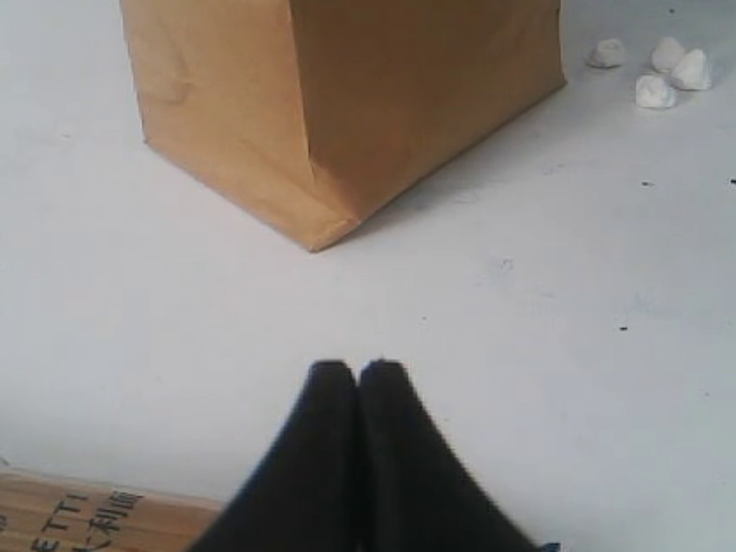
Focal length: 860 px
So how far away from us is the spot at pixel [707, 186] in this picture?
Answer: 43.0 cm
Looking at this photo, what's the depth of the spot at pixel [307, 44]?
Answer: 33.1 cm
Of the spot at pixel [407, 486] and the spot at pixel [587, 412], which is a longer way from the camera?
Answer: The spot at pixel [587, 412]
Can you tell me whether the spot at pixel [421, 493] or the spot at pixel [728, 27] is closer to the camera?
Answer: The spot at pixel [421, 493]
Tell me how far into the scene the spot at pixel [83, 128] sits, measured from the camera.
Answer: 50.1 cm
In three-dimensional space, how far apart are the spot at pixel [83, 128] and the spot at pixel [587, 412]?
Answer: 33.3 cm
